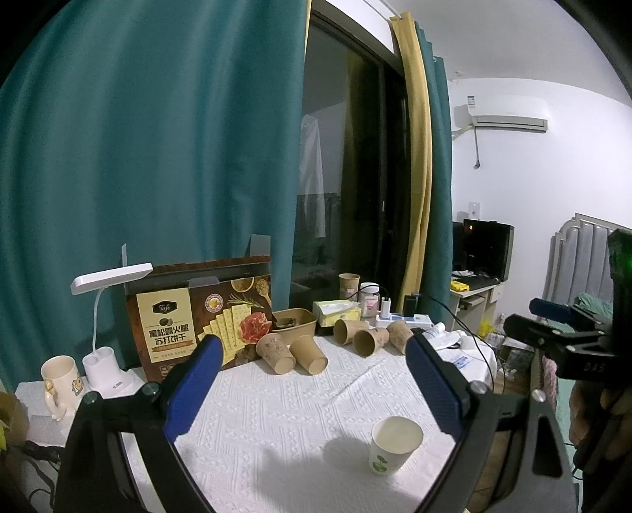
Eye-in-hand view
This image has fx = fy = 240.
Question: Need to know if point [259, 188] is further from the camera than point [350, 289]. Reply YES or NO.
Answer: NO

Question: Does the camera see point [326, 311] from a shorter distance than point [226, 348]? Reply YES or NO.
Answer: NO

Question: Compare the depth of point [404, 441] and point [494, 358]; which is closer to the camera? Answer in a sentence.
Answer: Comparing point [404, 441] and point [494, 358], the smaller distance from the camera belongs to point [404, 441].

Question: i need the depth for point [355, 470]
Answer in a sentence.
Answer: The camera sees point [355, 470] at a depth of 0.271 m.

